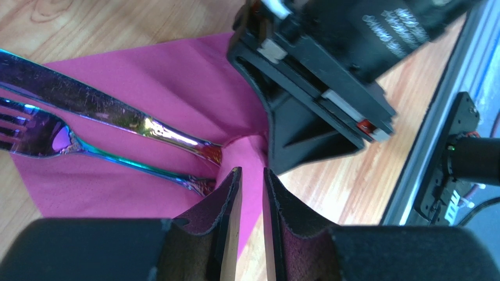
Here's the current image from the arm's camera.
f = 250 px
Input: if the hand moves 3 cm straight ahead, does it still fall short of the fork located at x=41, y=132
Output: no
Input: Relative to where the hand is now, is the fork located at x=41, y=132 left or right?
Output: Left.
